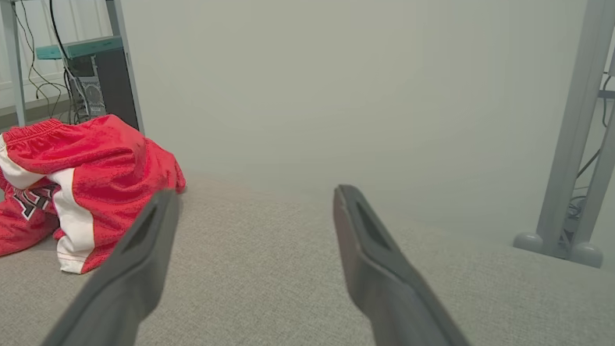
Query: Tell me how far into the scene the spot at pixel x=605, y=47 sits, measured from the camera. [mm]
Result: 530 millimetres
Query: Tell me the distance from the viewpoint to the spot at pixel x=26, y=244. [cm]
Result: 37 centimetres
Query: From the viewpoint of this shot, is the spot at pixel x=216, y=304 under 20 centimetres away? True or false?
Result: false
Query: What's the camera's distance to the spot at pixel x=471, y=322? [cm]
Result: 29 centimetres
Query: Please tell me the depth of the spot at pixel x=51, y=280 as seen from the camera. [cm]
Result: 32 centimetres
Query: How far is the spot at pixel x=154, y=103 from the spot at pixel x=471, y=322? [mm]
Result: 918 millimetres
